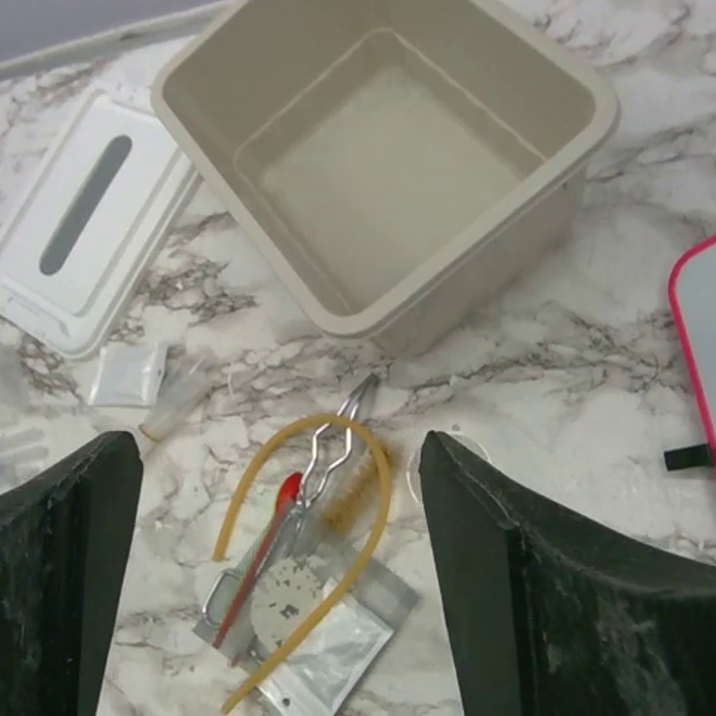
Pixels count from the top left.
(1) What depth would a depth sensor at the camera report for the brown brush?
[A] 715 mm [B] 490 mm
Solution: B
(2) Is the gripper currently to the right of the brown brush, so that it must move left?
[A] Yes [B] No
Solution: B
